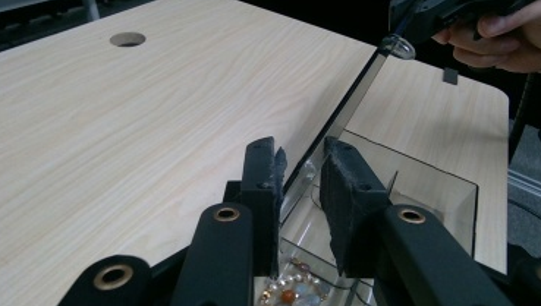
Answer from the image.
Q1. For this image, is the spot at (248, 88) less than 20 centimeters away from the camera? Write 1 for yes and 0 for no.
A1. 0

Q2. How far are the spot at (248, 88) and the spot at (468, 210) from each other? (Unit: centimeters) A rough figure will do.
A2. ~27 centimeters.

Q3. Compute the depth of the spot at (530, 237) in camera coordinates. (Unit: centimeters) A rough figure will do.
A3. ~105 centimeters.

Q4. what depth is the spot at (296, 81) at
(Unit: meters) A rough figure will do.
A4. ~0.43 meters.

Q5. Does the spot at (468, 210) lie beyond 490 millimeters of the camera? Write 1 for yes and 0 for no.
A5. 0

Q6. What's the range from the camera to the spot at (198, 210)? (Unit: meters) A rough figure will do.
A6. ~0.27 meters.

